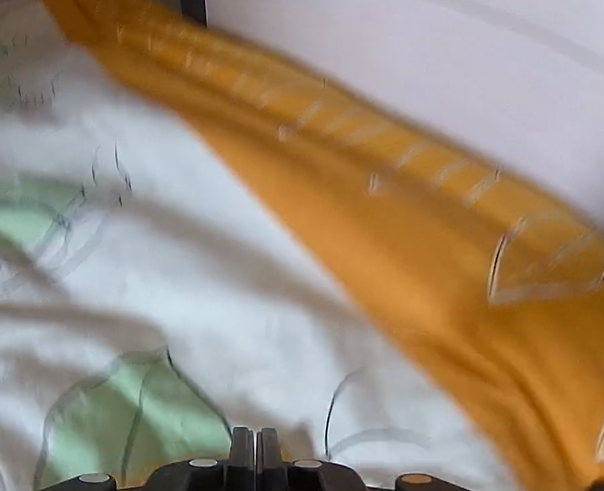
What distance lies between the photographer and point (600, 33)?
0.269 m

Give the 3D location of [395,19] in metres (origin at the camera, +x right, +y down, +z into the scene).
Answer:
(0.087, -0.207, 0.419)

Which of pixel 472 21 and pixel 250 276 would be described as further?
pixel 472 21

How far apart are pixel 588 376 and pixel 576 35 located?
223mm

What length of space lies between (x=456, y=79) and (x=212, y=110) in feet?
0.680

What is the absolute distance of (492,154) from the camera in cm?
38.8

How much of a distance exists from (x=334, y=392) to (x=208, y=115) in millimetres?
259

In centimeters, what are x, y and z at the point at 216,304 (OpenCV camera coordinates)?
(-4.9, 3.3, 28.1)

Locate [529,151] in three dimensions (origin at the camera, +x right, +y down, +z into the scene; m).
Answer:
(0.176, -0.077, 0.358)

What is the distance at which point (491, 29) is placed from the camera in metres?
0.343

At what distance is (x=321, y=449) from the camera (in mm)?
223

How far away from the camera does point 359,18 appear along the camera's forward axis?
454 millimetres

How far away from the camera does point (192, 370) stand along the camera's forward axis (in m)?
0.258

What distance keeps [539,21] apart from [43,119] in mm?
445

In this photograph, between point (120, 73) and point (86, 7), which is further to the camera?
point (86, 7)

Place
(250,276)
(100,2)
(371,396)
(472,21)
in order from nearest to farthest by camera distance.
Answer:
(371,396) → (250,276) → (472,21) → (100,2)

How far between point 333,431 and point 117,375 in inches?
4.70

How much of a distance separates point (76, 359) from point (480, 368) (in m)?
0.219

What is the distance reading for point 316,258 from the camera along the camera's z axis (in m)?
0.299

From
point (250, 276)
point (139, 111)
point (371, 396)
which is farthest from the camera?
point (139, 111)

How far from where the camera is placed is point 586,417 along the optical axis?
0.702ft

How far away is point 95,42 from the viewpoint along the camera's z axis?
618mm

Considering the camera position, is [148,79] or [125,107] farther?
[148,79]
